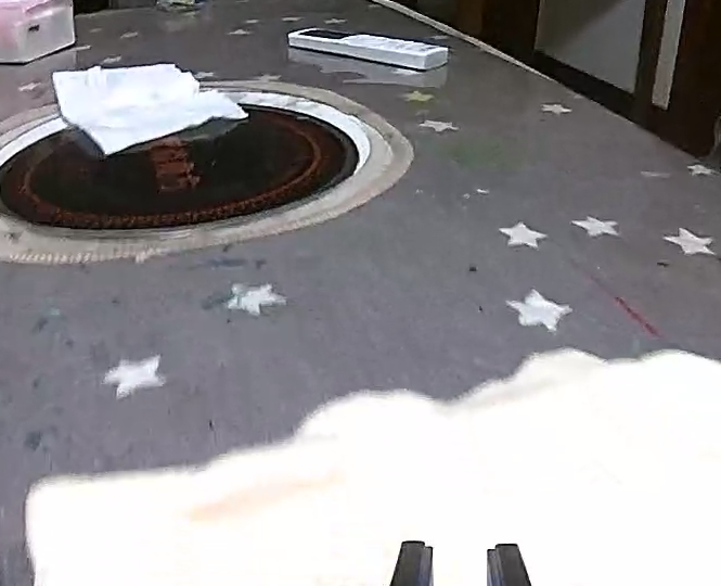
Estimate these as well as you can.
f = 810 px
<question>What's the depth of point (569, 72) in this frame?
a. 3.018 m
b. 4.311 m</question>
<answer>a</answer>
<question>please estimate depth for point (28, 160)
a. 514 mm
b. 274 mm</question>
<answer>a</answer>
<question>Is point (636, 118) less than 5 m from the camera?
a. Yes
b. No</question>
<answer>a</answer>
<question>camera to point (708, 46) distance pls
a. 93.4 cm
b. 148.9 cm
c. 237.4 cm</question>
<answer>c</answer>
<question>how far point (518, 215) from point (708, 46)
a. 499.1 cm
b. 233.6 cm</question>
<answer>b</answer>
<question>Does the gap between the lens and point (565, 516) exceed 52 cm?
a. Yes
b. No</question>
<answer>b</answer>
